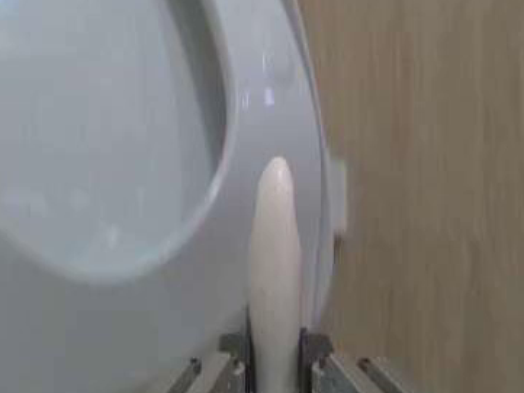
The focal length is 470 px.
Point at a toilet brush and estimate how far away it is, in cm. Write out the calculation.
Position in the image: (275, 269)
Edge pixels: (248, 279), (301, 279)
Apparent span = 301 - 248 = 53 px
Real span: about 2.0 cm
Depth = focal length * real span / apparent span = 470 * 2.0 / 53 = 17.7 cm
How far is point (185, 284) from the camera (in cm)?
32.1
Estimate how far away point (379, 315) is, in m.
0.720
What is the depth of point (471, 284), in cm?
60.8
